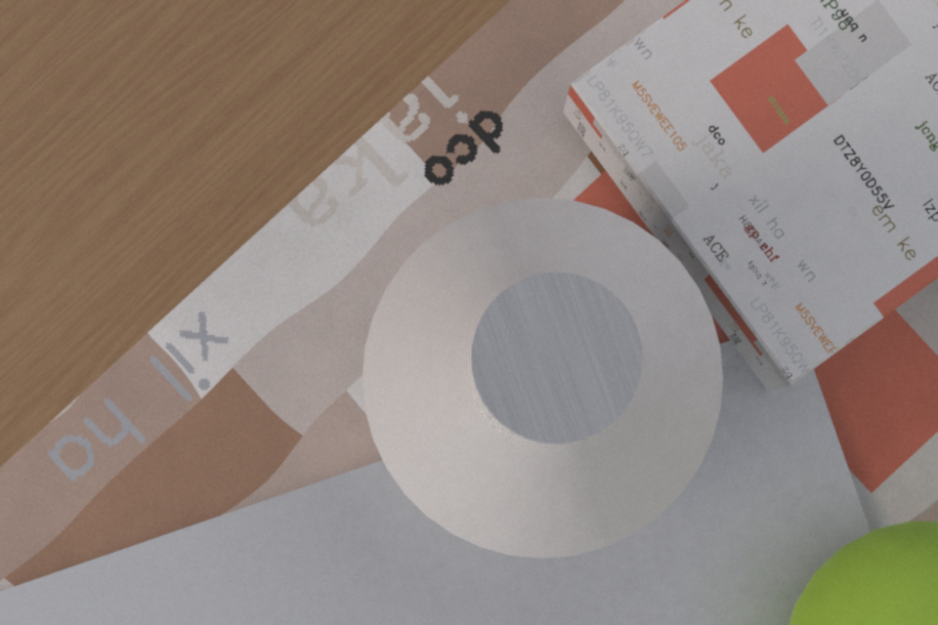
Checking: how far is the bottle at (542, 378) from my camera right now, in cm? Round it.

about 56 cm

How far back from the lens is the point at (873, 193), in cm? Round it.

about 80 cm

Along the viewing direction, how far away is the point at (442, 377), in cm? Round it.

about 63 cm

